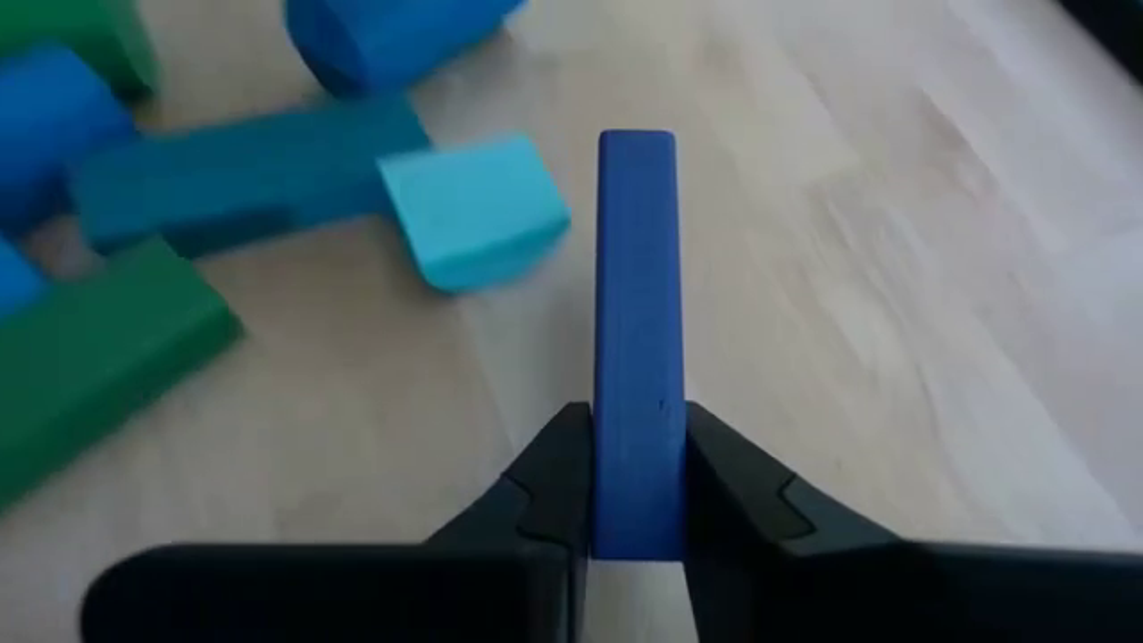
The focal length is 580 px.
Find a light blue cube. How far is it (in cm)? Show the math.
Position in the image: (477, 204)
Edges: (405, 234), (553, 180)
Size in the image = √((553 − 405)² + (234 − 180)²) = 158 px
Real size ≈ 3.6 cm
Depth = focal length × real size ÷ size in the image = 580 × 3.6 ÷ 158 = 13.2 cm
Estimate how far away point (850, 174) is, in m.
0.183
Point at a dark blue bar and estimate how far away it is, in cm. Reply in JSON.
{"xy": [640, 408], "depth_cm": 9.0}
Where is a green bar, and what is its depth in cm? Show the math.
Position in the image: (129, 327)
Edges: (38, 302), (123, 421)
Size in the image = √((123 − 38)² + (421 − 302)²) = 146 px
Real size ≈ 2.6 cm
Depth = focal length × real size ÷ size in the image = 580 × 2.6 ÷ 146 = 10.3 cm
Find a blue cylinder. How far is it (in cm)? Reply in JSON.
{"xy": [65, 118], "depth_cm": 11.4}
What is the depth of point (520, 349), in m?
0.134
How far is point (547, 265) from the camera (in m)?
0.146
